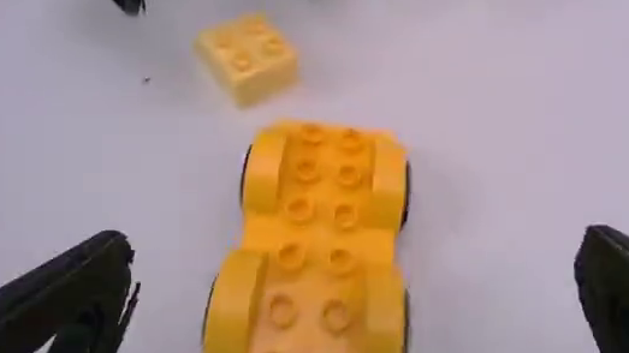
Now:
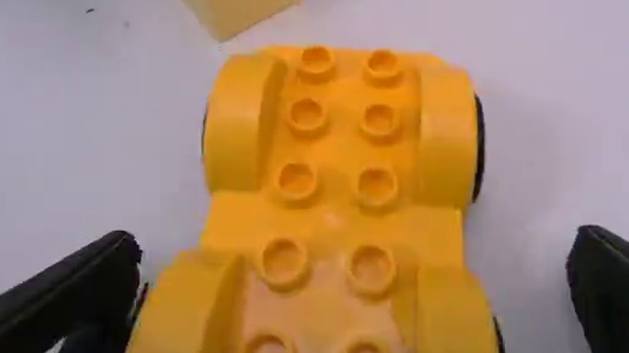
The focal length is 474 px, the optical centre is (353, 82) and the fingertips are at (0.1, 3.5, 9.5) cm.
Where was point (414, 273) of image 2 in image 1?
[364, 266]
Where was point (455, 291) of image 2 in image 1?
[386, 277]
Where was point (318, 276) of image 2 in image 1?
[310, 266]
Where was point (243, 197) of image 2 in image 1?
[267, 218]
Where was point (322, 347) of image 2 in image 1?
[312, 304]
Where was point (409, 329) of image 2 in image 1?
[359, 296]
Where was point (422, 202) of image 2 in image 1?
[371, 226]
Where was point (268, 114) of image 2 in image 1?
[283, 168]
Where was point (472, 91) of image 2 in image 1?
[404, 159]
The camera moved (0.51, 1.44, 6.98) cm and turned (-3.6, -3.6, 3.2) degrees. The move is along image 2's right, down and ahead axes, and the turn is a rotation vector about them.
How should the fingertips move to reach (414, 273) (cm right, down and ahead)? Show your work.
In image 1: (364, 266)
Lens distortion: small
With the camera's turn undone = (364, 266) rotated by (3.6, 3.6, -3.2) degrees = (403, 231)
Disparity in y = 231 - 273 = -42 px
Pixels from centre = 231 - 82 = 149 px
Depth = (focal length * move down - pixels from centre * move ahead) / disparity = (474 * 1.44 - 149 * 6.98) / (-42) = (682.56 - 1040.02) / (-42) = -357.46 / (-42) = 8.5 cm
Right of the camera = (x - centre x) * depth / focal length = (414 - 353) * 8.5 / 474 = 1.1 cm
Down from the camera = (y - centre y) * depth / focal length = (273 - 82) * 8.5 / 474 = 3.4 cm
From the fingertips = (right, down, depth) - fingertips = (1.1, 3.4, 8.5) - (0.1, 3.5, 9.5) = (1.0, -0.1, -1.0) cm
Between the fingers? yes
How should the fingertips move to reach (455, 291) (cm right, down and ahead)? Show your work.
In image 1: (386, 277)
Lens distortion: small
With the camera's turn undone = (386, 277) rotated by (3.6, 3.6, -3.2) degrees = (425, 241)
Disparity in y = 241 - 291 = -50 px
Pixels from centre = 241 - 82 = 159 px
Depth = (focal length * move down - pixels from centre * move ahead) / disparity = (474 * 1.44 - 159 * 6.98) / (-50) = (682.56 - 1109.82) / (-50) = -427.26 / (-50) = 8.5 cm
Right of the camera = (x - centre x) * depth / focal length = (455 - 353) * 8.5 / 474 = 1.8 cm
Down from the camera = (y - centre y) * depth / focal length = (291 - 82) * 8.5 / 474 = 3.7 cm
From the fingertips = (right, down, depth) - fingertips = (1.8, 3.7, 8.5) - (0.1, 3.5, 9.5) = (1.7, 0.2, -1.0) cm
Between the fingers? yes
